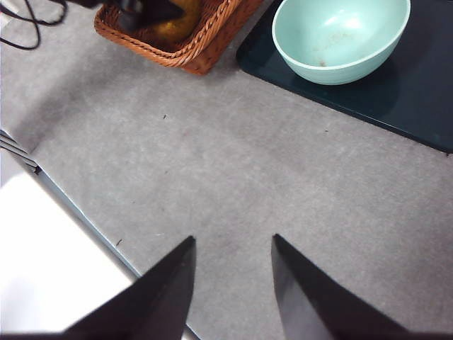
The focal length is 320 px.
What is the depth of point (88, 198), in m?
0.388
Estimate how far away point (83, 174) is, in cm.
40.7
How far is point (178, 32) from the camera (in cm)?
41.3
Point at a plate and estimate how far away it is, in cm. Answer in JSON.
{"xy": [425, 93], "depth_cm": 29.5}
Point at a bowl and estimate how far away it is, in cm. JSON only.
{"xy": [340, 36], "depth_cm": 34.8}
